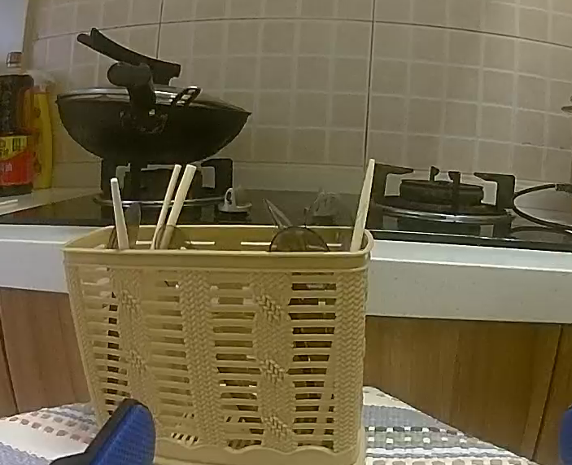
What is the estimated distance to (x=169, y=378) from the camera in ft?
0.94

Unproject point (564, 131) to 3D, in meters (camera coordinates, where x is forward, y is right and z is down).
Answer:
(0.922, 0.575, -0.224)

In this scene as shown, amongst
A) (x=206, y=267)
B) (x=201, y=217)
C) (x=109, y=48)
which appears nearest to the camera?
(x=206, y=267)

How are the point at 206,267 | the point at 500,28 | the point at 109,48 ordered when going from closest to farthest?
the point at 206,267, the point at 109,48, the point at 500,28

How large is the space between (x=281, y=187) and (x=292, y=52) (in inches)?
10.95

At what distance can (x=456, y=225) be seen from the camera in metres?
0.59

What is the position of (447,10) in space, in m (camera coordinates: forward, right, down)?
(0.918, 0.313, -0.463)

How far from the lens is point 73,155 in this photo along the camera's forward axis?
1.07m

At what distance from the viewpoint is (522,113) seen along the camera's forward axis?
0.93 metres

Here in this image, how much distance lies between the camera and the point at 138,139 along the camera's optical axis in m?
0.66

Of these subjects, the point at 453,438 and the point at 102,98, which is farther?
the point at 102,98

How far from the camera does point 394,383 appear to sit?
0.45 metres

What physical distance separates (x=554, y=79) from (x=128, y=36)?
919 millimetres

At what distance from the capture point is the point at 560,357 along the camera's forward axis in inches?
16.64

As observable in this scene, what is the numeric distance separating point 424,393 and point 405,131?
2.116ft

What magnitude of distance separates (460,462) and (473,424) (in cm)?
18.2

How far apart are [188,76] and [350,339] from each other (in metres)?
0.87

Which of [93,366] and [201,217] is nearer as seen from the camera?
[93,366]

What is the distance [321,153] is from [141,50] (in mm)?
460

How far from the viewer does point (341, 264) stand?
0.846 ft

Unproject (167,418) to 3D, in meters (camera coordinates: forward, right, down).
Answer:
(0.293, -0.077, 0.114)

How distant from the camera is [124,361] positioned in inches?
11.43

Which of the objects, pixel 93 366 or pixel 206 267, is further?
pixel 93 366
